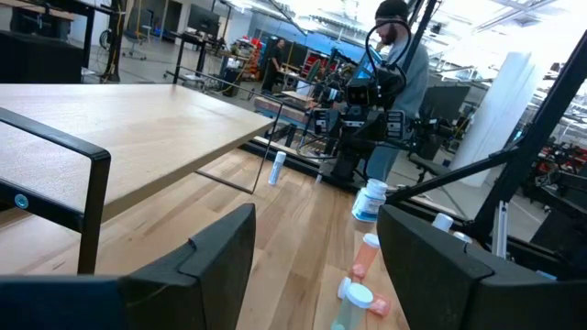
Lining the jaws up with the pink bottle at [380, 307] requires a translation of 9 cm right and 23 cm down.
The fingertips would come level with the pink bottle at [380, 307] after a forward move of 19 cm.
